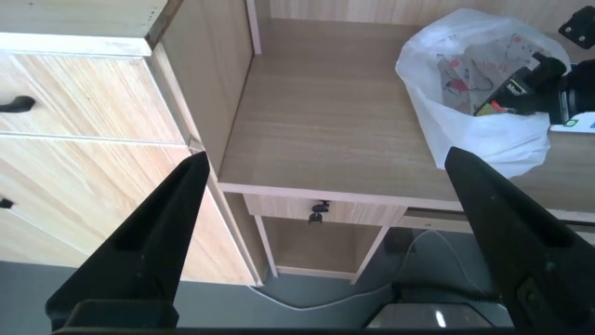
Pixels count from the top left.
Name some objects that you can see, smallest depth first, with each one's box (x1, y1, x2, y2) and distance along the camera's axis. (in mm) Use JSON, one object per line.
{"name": "wooden drawer cabinet", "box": [0, 52, 185, 143], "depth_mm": 328}
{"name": "white plastic bag", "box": [396, 9, 570, 178], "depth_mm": 429}
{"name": "wooden drawer cabinet", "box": [245, 194, 406, 226], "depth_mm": 559}

